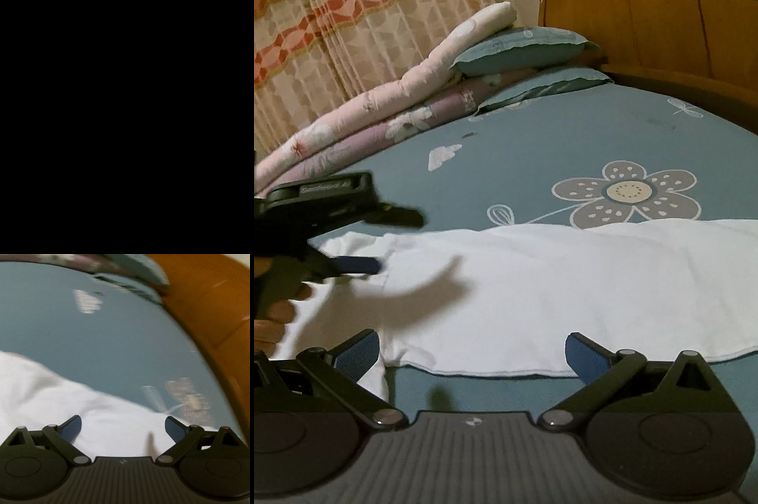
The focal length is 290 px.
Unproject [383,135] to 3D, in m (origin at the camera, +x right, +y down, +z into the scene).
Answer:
(-0.386, -0.380, 0.808)

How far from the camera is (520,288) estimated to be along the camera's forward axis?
7.86 inches

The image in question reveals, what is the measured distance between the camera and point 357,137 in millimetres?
803

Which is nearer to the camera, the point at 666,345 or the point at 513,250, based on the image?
the point at 666,345

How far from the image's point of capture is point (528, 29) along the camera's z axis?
0.697 m

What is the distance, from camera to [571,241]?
22.4cm

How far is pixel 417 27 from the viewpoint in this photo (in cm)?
165.1

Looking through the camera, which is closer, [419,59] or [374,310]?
[374,310]

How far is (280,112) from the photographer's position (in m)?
1.726

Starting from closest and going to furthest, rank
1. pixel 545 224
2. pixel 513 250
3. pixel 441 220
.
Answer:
pixel 513 250, pixel 545 224, pixel 441 220

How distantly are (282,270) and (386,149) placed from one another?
2.465ft

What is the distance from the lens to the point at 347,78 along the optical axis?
1743 mm

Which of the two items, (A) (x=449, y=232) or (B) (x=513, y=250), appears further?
(A) (x=449, y=232)

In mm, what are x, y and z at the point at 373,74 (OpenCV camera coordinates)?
(-1011, -1441, 1794)

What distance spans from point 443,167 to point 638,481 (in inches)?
19.44

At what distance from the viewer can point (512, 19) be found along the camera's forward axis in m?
0.667

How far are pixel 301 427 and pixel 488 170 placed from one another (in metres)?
0.401

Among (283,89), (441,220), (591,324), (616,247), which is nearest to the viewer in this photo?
(591,324)

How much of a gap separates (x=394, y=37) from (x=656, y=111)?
217.0 centimetres

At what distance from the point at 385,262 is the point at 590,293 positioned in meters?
0.205

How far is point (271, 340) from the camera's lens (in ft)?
0.454

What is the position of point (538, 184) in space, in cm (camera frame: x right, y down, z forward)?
(4.0, -8.0, 33.4)

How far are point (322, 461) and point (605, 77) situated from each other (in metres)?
0.994
